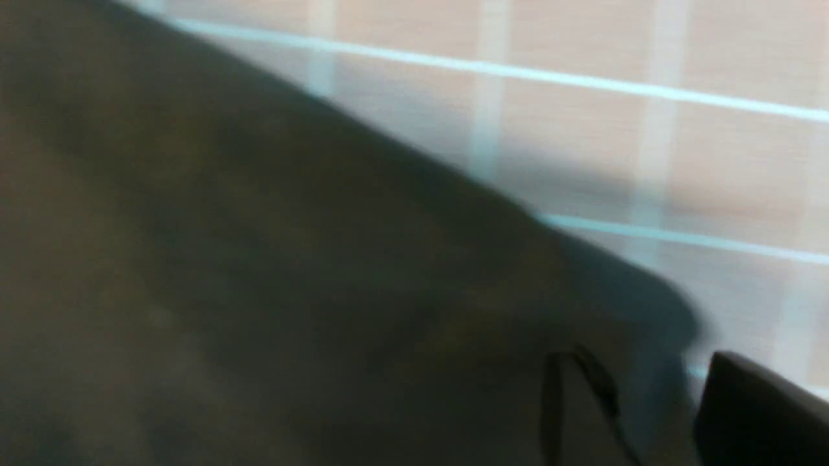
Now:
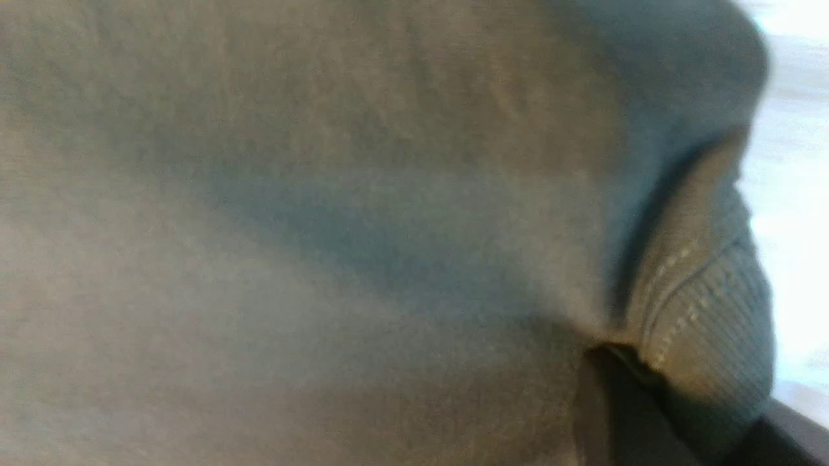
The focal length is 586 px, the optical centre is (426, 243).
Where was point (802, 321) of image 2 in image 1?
out of view
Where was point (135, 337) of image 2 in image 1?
out of view
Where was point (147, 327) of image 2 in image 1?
out of view
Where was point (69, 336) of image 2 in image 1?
out of view
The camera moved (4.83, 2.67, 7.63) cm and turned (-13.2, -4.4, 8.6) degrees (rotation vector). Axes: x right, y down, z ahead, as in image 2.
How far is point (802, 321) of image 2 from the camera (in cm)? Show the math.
Match in image 1: out of view, so can't triangulate
Depth by eye ≈ 12.3 cm
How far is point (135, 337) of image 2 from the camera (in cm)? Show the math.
Match in image 1: out of view, so can't triangulate
Depth by eye ≈ 12.9 cm
